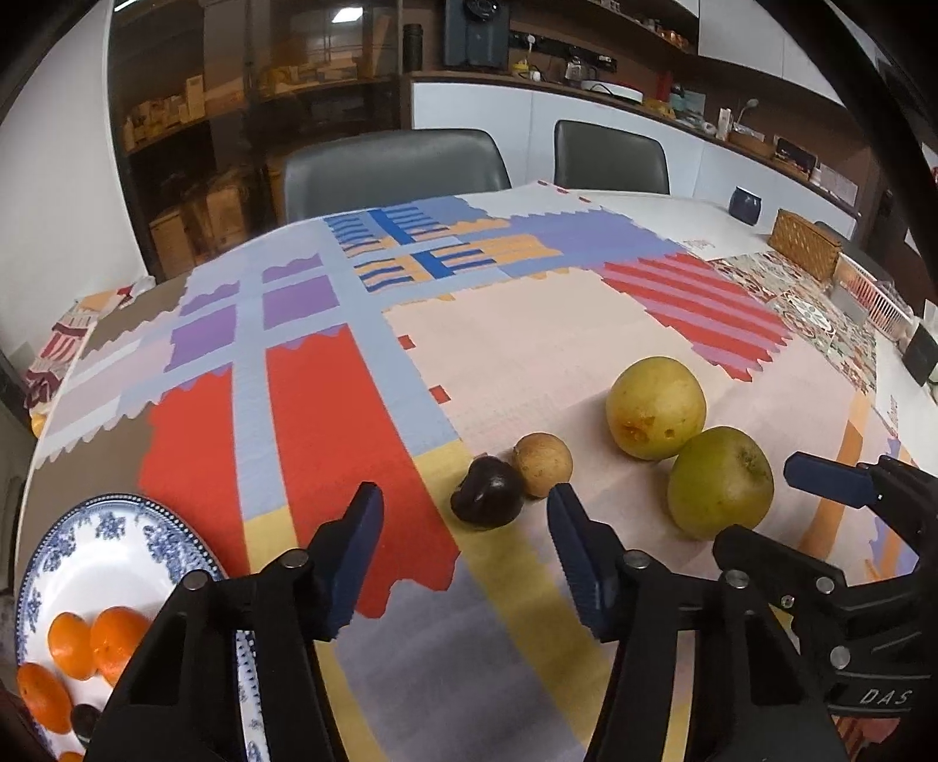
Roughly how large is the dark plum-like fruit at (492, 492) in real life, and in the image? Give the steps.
Real span ≈ 2.9 cm
Edges: (470, 528), (510, 464)
Apparent span = √((510 - 470)² + (528 - 464)²) = 75 px
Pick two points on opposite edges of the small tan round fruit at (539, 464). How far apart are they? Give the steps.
Real span ≈ 2.3 cm
Edges: (519, 473), (570, 451)
Apparent span = √((570 - 519)² + (473 - 451)²) = 56 px
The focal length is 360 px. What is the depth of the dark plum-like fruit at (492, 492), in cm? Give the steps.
Depth = focal length × real span / apparent span = 360 × 2.9 / 75 = 13.9 cm
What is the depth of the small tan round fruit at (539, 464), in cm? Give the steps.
Depth = focal length × real span / apparent span = 360 × 2.3 / 56 = 14.8 cm
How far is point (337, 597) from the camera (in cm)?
6.9
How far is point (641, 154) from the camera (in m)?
0.692
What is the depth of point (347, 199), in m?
0.435
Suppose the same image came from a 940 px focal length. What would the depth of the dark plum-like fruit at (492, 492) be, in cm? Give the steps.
Depth = focal length × real span / apparent span = 940 × 2.9 / 75 = 36.3 cm
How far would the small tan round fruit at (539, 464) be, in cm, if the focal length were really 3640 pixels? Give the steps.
Depth = focal length × real span / apparent span = 3640 × 2.3 / 56 = 149.5 cm
